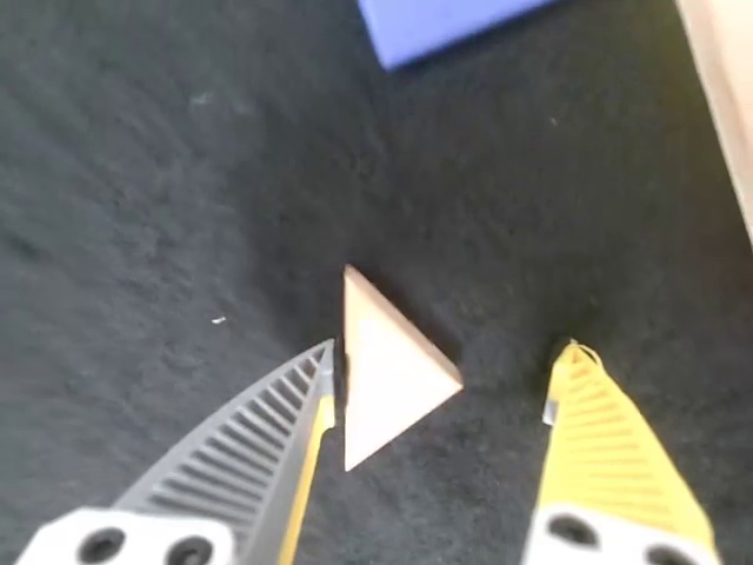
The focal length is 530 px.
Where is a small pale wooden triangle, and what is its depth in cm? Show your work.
Pixel: (395, 372)
Edge pixels: (347, 368), (457, 367)
Apparent size = √((457 − 347)² + (368 − 367)²) = 110 px
Actual size ≈ 2.3 cm
Distance from the camera = focal length × actual size / apparent size = 530 × 2.3 / 110 = 11.1 cm
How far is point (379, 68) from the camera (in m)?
0.10
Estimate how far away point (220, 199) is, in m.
0.10
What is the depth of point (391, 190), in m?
0.10
